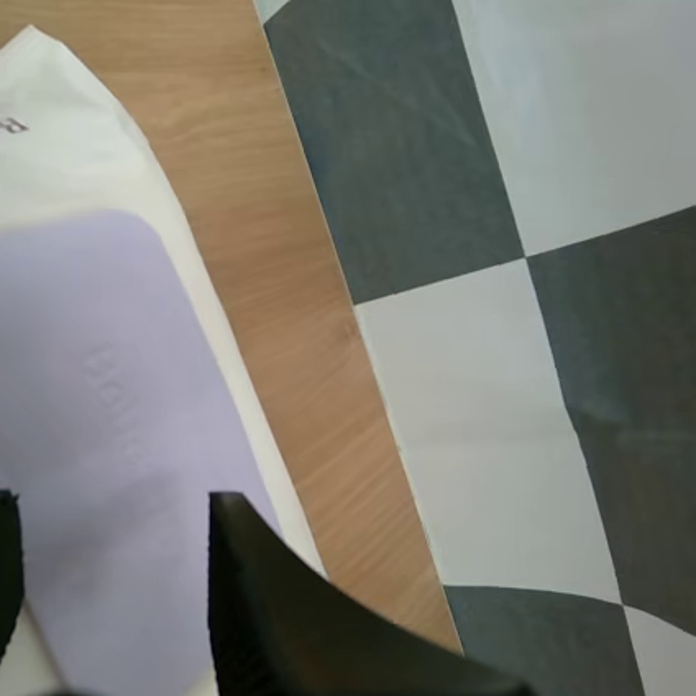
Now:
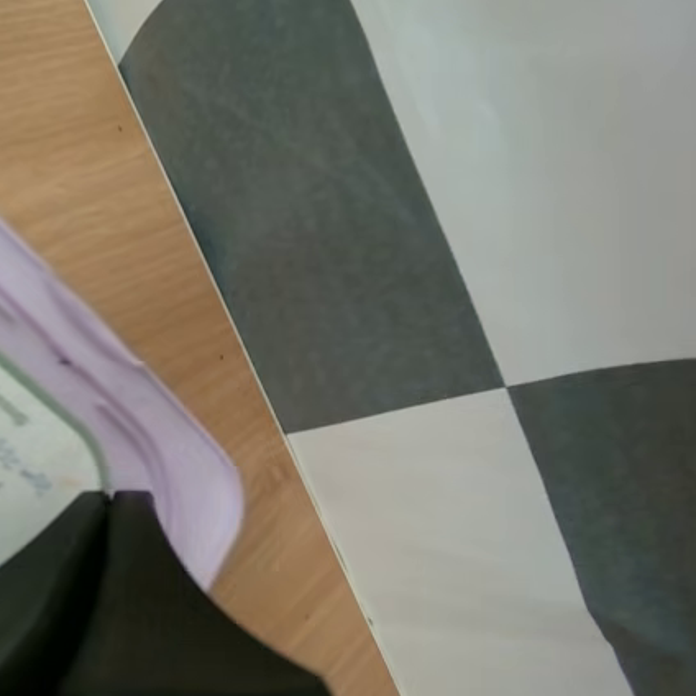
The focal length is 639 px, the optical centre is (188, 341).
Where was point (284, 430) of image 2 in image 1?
[354, 301]
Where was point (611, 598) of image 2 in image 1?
[579, 395]
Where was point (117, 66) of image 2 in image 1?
[263, 24]
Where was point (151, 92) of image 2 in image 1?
[287, 46]
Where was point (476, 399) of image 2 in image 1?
[503, 268]
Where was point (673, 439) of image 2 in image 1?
[630, 274]
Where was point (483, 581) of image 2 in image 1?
[492, 402]
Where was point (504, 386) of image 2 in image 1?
[524, 257]
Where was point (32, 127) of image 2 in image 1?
[210, 55]
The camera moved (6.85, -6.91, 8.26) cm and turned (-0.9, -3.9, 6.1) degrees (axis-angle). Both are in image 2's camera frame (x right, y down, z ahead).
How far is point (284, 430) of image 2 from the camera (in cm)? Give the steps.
Same point in image 1: (354, 301)
Lens distortion: small
With the camera's turn undone = (354, 301) rotated by (0.9, 3.9, -6.1) degrees = (396, 270)
Parallax in y = 270 - 430 = -160 px
Pixels from centre = 270 - 341 = -71 px
Depth = (focal length * move down - pixels from centre * move ahead) / parallax = (639 * (-6.91) - (-71) * 8.26) / (-160) = (-4415.49 - (-586.46)) / (-160) = -3829.03 / (-160) = 23.9 cm
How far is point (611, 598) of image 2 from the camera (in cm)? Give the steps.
Same point in image 1: (579, 395)
Lens distortion: small
With the camera's turn undone = (579, 395) rotated by (0.9, 3.9, -6.1) degrees = (644, 341)
Parallax in y = 341 - 598 = -257 px
Pixels from centre = 341 - 341 = 0 px
Depth = (focal length * move down - pixels from centre * move ahead) / parallax = (639 * (-6.91) - 0 * 8.26) / (-257) = (-4415.49 - 0) / (-257) = -4415.49 / (-257) = 17.2 cm
